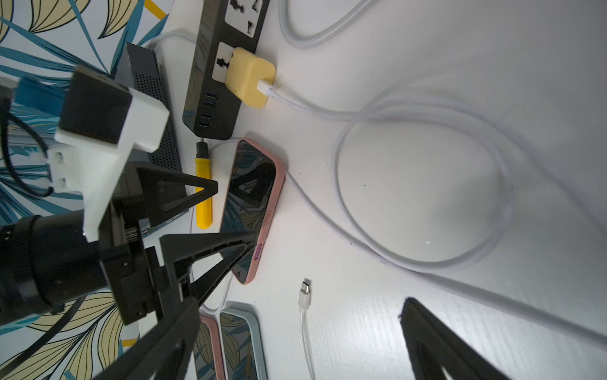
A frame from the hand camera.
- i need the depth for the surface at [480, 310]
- It's roughly 12.0 centimetres from the lens.
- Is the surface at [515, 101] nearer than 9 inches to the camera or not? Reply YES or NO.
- YES
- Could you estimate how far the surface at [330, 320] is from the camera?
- Depth: 18.4 centimetres.
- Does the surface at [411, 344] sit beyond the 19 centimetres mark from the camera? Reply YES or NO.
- NO
